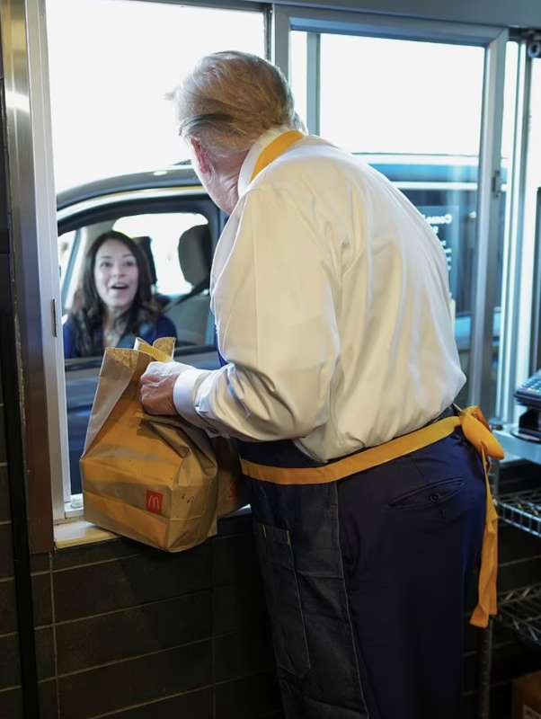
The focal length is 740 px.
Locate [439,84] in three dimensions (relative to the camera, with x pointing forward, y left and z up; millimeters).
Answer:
(1833, -418, 681)

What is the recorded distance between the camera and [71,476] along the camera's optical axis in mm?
1794

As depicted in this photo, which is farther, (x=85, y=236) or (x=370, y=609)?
(x=85, y=236)

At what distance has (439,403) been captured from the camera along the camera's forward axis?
123 cm

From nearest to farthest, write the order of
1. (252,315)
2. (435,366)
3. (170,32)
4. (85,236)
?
(252,315), (435,366), (170,32), (85,236)

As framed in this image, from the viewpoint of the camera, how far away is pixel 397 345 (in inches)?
45.7

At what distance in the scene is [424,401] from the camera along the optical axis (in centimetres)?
120

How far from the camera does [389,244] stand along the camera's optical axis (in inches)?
45.4

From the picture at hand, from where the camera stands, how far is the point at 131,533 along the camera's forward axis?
1.38 metres

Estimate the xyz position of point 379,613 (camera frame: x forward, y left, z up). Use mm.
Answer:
(1202, -178, -413)

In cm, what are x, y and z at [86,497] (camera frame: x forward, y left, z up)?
(142, 35, -27)

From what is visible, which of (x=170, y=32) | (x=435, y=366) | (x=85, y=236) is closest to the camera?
(x=435, y=366)

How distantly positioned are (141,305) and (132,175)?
43 centimetres

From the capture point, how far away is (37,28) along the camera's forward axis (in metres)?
1.36

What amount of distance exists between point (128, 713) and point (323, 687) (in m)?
0.54

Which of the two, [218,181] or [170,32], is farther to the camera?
[170,32]

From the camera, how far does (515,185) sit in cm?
189

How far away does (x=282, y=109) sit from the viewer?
1222 millimetres

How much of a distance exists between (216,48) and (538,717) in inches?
66.9

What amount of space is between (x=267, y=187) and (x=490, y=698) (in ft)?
5.04

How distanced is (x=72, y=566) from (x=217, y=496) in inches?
13.1

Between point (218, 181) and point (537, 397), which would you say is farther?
point (537, 397)

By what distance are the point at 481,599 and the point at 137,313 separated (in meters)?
1.40
